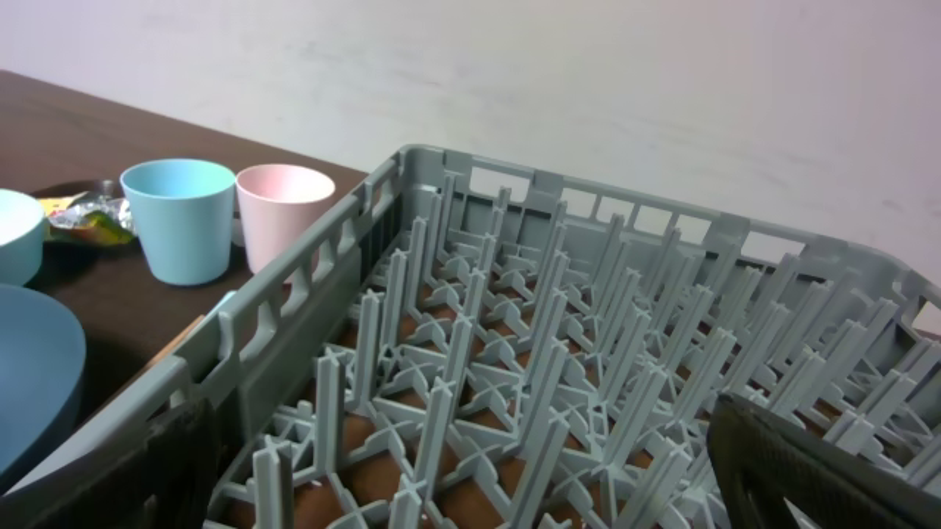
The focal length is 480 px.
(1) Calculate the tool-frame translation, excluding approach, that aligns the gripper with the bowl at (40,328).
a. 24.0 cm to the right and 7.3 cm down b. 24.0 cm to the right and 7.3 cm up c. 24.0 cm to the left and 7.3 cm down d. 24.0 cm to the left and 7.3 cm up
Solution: c
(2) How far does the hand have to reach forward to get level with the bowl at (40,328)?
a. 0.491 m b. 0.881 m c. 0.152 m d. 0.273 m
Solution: c
